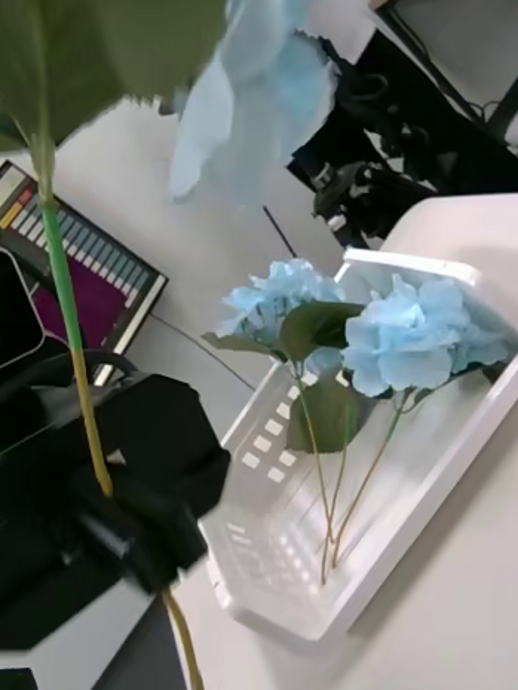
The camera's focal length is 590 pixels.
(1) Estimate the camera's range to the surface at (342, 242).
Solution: approximately 104.5 cm
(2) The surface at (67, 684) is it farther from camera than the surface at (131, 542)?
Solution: yes
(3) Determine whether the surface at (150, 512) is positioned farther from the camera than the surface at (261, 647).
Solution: no
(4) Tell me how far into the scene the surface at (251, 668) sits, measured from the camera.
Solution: approximately 59.3 cm
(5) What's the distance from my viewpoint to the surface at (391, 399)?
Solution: approximately 65.8 cm
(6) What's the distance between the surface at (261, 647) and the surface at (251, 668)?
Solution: approximately 2.4 cm
